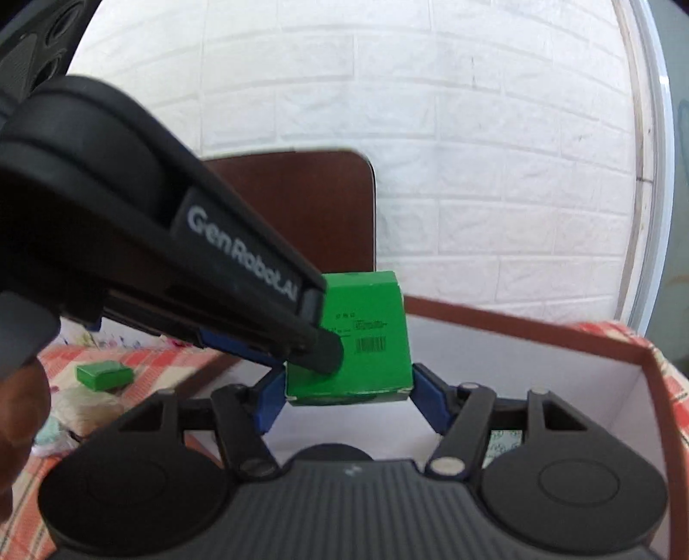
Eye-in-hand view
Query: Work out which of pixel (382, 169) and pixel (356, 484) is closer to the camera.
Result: pixel (356, 484)
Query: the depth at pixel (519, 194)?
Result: 0.373 m
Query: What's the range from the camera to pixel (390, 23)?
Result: 0.283 m
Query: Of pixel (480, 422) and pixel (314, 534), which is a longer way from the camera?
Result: pixel (480, 422)
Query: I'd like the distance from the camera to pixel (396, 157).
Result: 0.351 m
